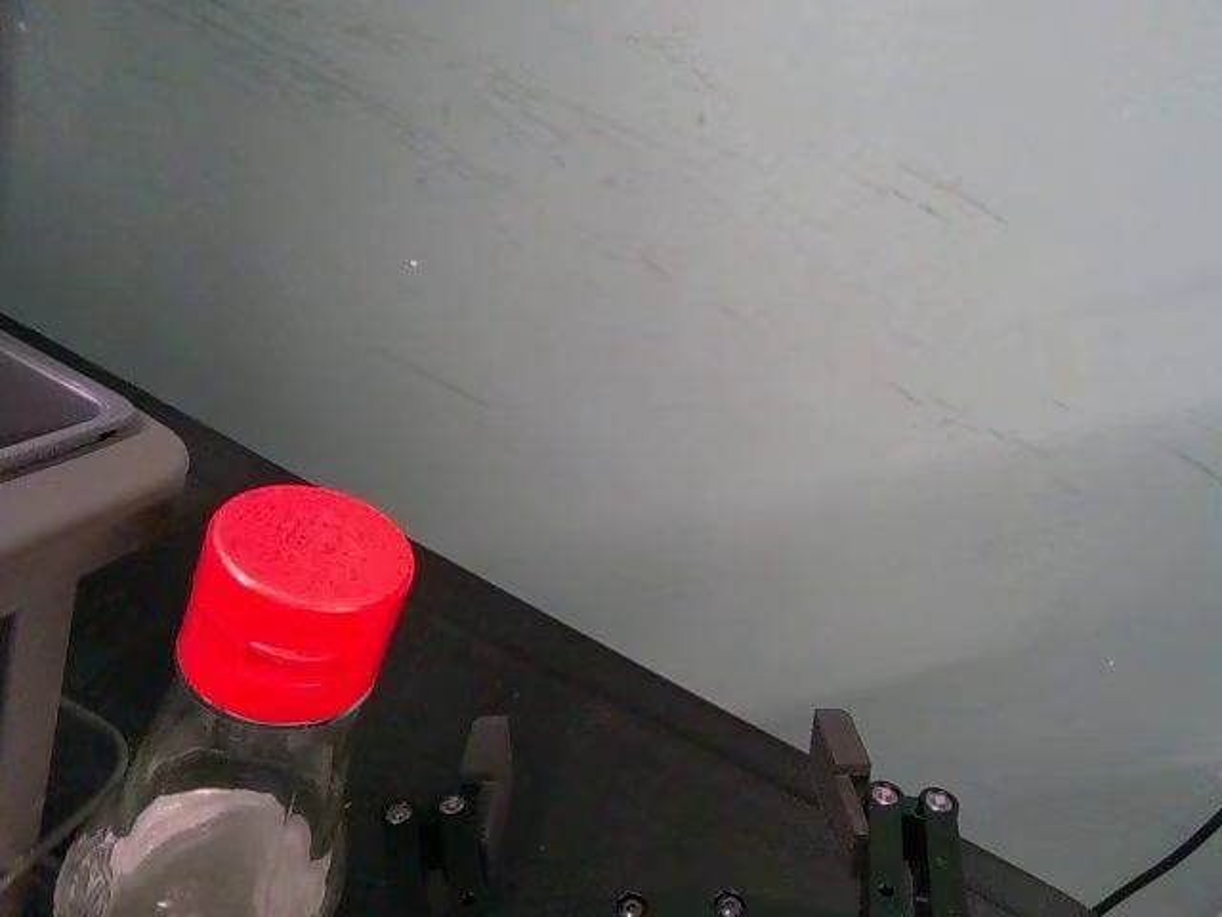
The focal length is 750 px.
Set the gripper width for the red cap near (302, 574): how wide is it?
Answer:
~27 millimetres
